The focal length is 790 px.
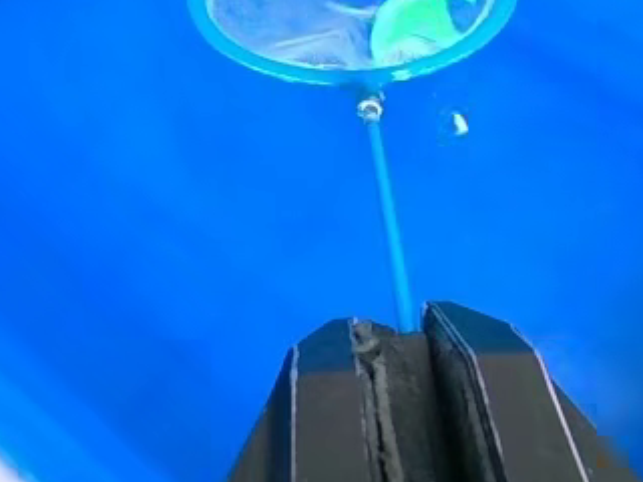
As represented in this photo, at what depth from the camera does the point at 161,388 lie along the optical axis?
200 millimetres

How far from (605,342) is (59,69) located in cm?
17.6

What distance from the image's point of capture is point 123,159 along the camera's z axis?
0.749ft

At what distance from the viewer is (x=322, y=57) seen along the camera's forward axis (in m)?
0.191

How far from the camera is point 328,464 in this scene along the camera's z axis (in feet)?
0.201

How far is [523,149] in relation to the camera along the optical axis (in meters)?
0.220

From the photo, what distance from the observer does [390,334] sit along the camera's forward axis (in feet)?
0.272

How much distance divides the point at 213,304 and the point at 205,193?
33mm

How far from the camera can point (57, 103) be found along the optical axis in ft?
0.780

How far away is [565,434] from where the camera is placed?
0.064 m

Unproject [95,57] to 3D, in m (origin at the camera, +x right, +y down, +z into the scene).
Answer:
(-0.068, -0.055, 0.244)

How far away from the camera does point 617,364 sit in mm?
195

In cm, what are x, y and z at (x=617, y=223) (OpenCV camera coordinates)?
(8.0, -0.5, 21.1)

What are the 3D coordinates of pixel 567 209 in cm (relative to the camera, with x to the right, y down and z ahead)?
(6.7, -0.8, 21.3)

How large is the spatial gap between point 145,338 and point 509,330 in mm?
145

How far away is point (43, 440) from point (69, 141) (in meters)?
0.125
